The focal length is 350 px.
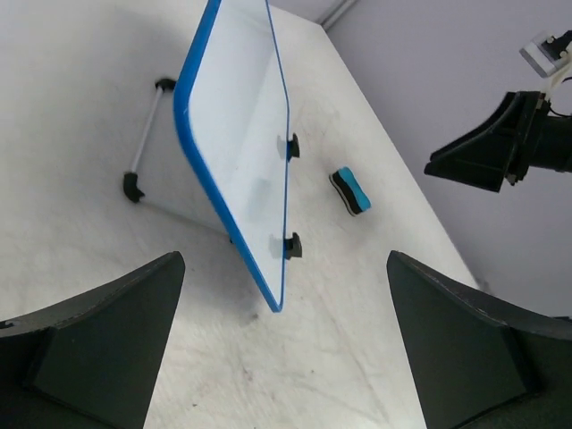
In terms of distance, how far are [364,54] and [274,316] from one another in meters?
0.740

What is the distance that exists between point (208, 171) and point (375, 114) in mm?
776

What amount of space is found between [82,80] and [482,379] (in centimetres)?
34.6

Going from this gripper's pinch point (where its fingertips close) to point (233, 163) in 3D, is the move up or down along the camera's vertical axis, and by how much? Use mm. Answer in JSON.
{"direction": "up", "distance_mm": 51}

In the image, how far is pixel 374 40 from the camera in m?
0.824

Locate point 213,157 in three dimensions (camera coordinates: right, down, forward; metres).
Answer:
(-0.037, -0.031, 0.175)

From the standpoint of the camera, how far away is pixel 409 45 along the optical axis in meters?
0.785

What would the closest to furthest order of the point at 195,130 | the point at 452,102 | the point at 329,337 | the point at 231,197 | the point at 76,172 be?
the point at 195,130 < the point at 231,197 < the point at 76,172 < the point at 329,337 < the point at 452,102

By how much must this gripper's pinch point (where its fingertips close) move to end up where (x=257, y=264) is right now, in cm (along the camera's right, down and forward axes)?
(-1.9, 1.3, 9.0)

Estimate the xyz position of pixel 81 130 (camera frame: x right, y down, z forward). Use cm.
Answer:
(-16.4, -7.1, 27.5)

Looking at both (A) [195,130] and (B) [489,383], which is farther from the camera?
(A) [195,130]

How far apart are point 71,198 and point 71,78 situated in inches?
4.53

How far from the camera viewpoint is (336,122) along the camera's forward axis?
62.5cm

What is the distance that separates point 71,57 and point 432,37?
2.378ft

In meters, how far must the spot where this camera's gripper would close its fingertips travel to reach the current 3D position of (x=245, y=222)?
0.077

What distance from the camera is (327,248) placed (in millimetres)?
436

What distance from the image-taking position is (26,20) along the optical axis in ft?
0.940

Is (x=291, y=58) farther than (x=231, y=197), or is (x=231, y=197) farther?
(x=291, y=58)

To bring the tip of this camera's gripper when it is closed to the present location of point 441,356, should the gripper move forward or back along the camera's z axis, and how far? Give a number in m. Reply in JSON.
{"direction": "back", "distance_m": 0.050}

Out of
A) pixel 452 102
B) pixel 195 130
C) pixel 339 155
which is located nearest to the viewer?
pixel 195 130

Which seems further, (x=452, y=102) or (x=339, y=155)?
(x=452, y=102)

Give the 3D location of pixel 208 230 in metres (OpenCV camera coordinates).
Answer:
(-0.073, 0.009, 0.320)

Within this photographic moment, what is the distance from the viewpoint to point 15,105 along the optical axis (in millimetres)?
250

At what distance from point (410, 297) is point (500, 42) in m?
0.784

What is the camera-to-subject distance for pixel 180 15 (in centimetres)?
44.1

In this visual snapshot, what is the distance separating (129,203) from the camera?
0.276 metres

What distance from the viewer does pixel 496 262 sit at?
798mm
